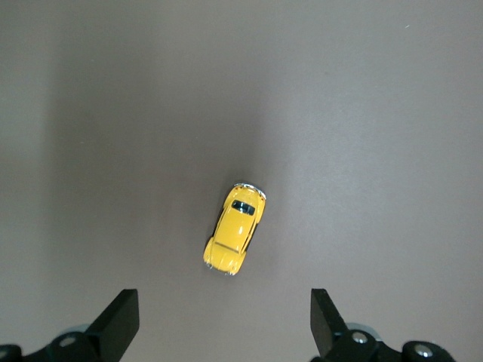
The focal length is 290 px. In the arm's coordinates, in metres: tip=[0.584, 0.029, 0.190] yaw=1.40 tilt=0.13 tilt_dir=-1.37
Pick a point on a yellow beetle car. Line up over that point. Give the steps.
Yellow beetle car: pixel (244, 207)
Spot straight below the gripper: (251, 221)
Gap right in the image ~ -0.009 m
Gap up in the image ~ 0.016 m
Image right, in the arm's axes = (cos(yaw), sin(yaw)) = (cos(1.40), sin(1.40)) = (0.170, 0.985)
Image up, in the arm's axes = (-sin(yaw), cos(yaw)) = (-0.985, 0.170)
Move = gap right * image right + gap up * image up = -0.009 * (0.170, 0.985) + 0.016 * (-0.985, 0.170) = (-0.017, -0.006) m
Target = tip + move = (0.584, 0.029) + (-0.017, -0.006) = (0.567, 0.023) m
Distance to move = sqrt((-0.017)**2 + (-0.006)**2) = 0.018 m
Lined up to begin with (within 0.02 m)? 0.018 < 0.02, so yes
